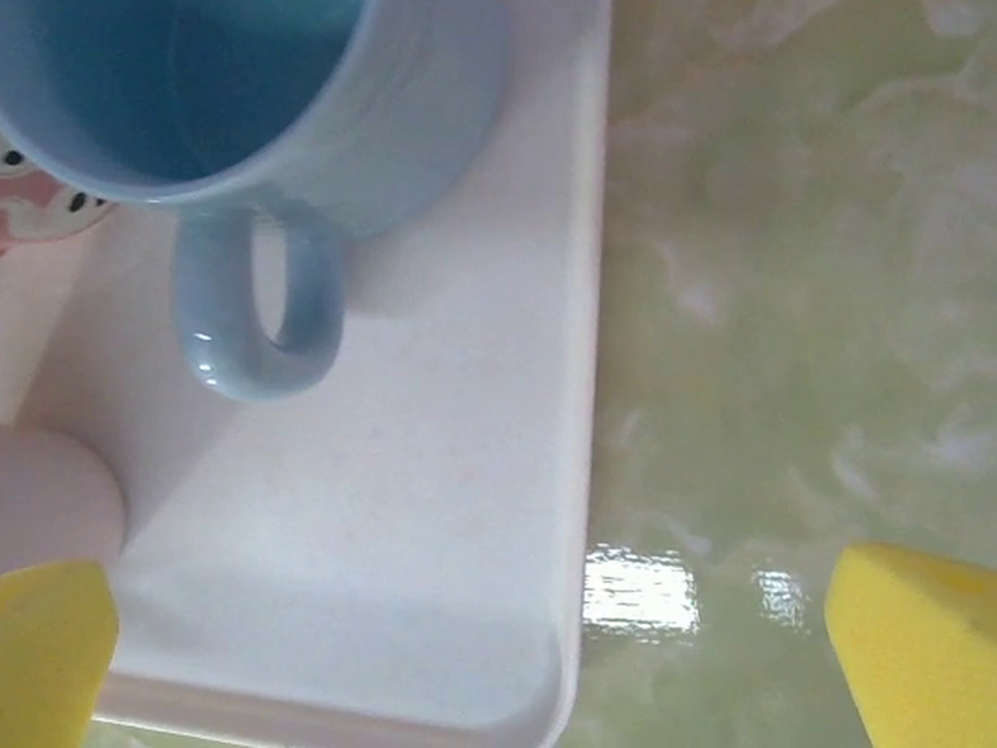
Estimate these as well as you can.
Lining up with the blue cup at x=247, y=43 — what's the left/right and up/down move for the gripper? I need it in inches. Answer in a sentence. -> Shift 2.4 inches left and 2.1 inches up.
How far forward must the end effector still travel before its fingertips come level with the white tray at x=349, y=572? I need it in inches. Tell me briefly. -> The white tray at x=349, y=572: 3.7 inches.
Left or right: which way must the jaws travel to line up with the white tray at x=349, y=572? Tell me briefly. -> Left, I think.
how far ahead of the gripper tips is the blue cup at x=247, y=43 along its axis
I need it in inches. Tell me briefly. -> Around 5.9 inches forward.
